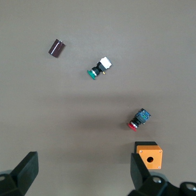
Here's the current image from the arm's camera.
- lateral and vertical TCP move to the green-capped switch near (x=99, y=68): Right 1 in, then up 5 in.
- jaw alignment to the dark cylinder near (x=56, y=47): Left 4 in, then up 7 in.
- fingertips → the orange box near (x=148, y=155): 17 in.
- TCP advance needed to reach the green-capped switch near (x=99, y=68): 14 in.
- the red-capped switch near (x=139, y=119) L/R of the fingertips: Right.
